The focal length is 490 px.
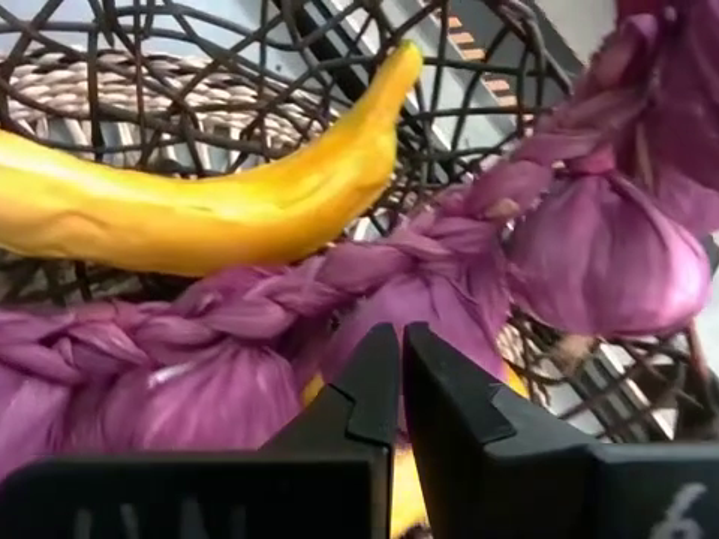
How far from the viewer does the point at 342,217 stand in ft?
0.59

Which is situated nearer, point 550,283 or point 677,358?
point 550,283

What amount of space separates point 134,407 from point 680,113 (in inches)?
5.39

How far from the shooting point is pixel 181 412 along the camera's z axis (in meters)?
0.11

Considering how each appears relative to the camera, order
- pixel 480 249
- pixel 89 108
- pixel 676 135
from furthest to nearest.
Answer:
pixel 89 108, pixel 480 249, pixel 676 135

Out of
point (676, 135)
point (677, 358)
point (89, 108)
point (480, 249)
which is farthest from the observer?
point (89, 108)

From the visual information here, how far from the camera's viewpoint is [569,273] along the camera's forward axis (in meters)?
0.12

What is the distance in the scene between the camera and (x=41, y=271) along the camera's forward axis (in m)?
0.18

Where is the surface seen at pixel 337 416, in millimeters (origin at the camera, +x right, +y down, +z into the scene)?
(-3, 20, 65)

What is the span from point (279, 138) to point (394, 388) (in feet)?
0.56

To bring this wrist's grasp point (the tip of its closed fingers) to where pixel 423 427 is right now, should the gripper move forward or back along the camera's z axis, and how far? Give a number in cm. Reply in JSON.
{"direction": "back", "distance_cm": 2.4}

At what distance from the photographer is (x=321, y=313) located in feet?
0.43

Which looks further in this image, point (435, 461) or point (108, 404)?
point (108, 404)

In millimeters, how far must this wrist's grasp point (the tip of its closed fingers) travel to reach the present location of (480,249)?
39

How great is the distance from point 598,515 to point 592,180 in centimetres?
10.6

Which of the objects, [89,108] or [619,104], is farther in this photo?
[89,108]

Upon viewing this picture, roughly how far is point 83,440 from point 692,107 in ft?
0.50

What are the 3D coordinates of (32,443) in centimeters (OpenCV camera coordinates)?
(-7.1, 3.8, 10.5)

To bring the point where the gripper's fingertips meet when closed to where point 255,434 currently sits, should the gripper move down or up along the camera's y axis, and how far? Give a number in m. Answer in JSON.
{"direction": "down", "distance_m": 0.020}

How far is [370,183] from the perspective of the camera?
0.593 feet

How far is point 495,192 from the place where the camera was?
131 millimetres

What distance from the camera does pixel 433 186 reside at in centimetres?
20.6

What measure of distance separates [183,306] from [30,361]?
3.5cm

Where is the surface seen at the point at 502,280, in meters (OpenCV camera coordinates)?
(0.039, 0.003, 0.131)

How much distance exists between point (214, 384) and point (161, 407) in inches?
0.48

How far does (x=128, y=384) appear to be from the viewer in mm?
112

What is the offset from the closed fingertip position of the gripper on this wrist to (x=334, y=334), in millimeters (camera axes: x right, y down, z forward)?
(-18, -1, 17)
